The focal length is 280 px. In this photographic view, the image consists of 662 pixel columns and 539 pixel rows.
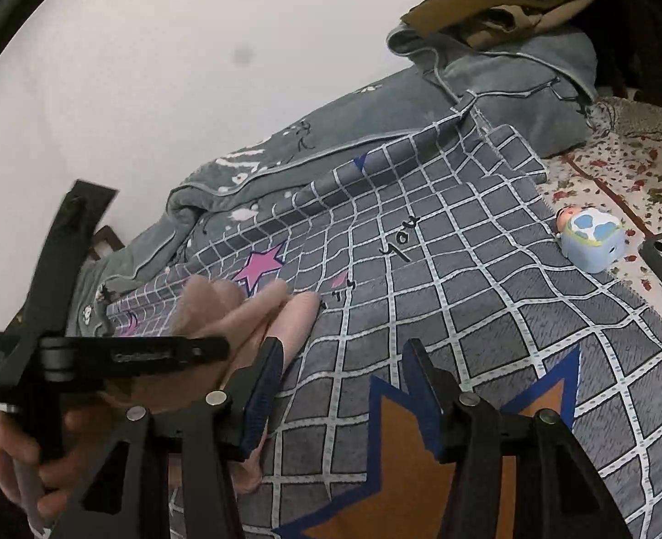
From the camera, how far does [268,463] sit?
156 millimetres

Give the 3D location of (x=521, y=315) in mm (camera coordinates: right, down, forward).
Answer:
(114, 27, 140)

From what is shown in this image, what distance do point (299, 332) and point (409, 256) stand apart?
13.7 centimetres

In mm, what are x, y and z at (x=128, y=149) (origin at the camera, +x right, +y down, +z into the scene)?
(-845, -495, 871)

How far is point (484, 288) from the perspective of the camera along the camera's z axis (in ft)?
0.620

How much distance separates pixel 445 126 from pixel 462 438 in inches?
16.09

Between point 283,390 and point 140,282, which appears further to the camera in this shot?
point 140,282

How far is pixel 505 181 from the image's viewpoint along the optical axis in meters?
0.283

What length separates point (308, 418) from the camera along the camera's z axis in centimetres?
17.2

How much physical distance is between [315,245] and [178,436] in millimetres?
363

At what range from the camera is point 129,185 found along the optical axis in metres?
0.975

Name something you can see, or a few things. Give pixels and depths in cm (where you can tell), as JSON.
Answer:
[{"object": "blanket", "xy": [497, 309], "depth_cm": 15.8}, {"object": "sweater", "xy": [512, 75], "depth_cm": 27.7}, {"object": "small blue toy", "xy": [588, 240]}]

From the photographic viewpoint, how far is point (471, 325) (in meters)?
0.163

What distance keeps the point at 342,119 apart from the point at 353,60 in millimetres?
349

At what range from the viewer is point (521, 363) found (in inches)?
4.72

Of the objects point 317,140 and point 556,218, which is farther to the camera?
point 317,140

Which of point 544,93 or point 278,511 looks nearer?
point 278,511

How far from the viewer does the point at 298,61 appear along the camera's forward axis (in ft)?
2.163
